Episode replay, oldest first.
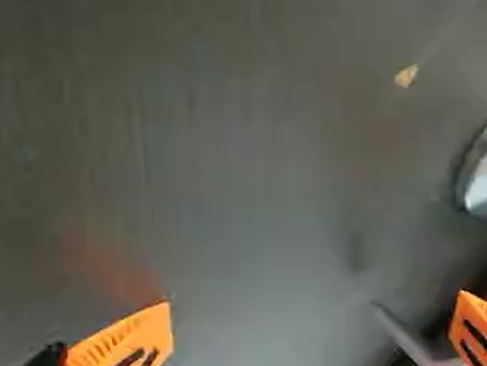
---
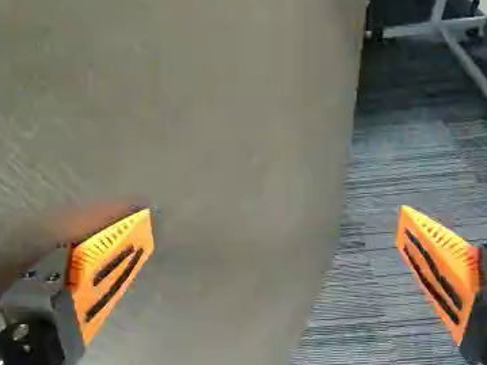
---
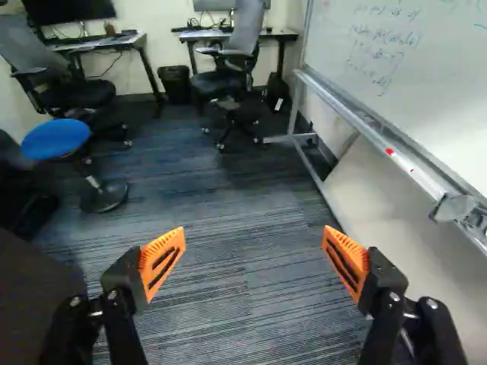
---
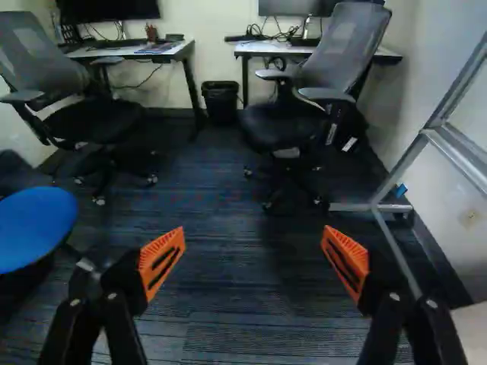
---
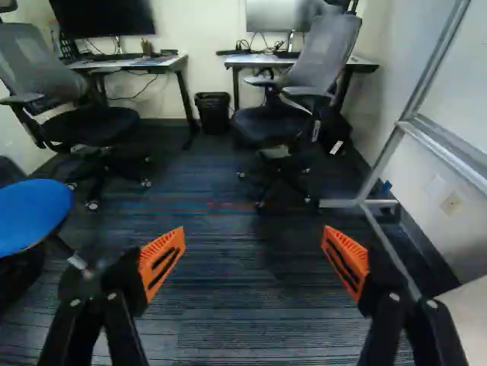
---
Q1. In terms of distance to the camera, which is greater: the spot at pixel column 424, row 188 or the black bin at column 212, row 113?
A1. black bin at column 212, row 113

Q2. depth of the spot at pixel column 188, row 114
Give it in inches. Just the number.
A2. 82.0

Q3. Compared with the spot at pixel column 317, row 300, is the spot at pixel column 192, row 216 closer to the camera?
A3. Nope.

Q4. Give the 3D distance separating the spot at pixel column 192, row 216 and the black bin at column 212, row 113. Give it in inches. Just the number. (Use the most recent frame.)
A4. 48.1

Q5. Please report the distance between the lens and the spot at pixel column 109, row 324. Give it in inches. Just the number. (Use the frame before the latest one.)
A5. 3.4

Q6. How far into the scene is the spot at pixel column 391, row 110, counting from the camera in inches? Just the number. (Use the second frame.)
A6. 54.3

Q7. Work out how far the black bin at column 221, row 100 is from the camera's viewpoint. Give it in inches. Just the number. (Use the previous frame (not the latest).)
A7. 72.2

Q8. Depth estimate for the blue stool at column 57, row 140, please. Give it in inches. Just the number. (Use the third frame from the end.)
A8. 36.1

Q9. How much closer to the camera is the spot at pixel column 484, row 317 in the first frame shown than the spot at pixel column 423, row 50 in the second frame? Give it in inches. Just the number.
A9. 56.2

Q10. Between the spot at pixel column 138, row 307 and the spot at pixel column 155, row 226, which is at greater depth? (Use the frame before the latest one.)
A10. spot at pixel column 155, row 226

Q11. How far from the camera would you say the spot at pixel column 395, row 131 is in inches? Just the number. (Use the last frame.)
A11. 34.4

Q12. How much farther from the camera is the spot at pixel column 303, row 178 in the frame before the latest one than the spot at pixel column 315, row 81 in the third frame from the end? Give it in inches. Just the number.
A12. 12.2

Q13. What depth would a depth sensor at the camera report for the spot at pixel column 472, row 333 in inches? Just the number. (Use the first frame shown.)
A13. 5.9

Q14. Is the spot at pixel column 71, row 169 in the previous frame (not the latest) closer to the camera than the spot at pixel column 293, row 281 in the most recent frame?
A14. Nope.

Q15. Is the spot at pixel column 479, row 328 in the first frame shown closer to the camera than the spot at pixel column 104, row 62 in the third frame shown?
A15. Yep.

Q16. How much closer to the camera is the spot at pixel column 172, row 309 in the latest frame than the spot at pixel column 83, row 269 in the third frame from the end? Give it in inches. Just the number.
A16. 6.3

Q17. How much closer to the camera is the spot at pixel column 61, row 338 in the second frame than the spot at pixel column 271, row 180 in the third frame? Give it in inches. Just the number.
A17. 53.6

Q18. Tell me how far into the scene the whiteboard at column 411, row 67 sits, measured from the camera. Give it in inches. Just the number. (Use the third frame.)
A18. 22.7

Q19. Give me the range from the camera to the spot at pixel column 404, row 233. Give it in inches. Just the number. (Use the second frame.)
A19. 6.8

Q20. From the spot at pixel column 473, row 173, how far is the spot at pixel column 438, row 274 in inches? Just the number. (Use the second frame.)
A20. 50.1

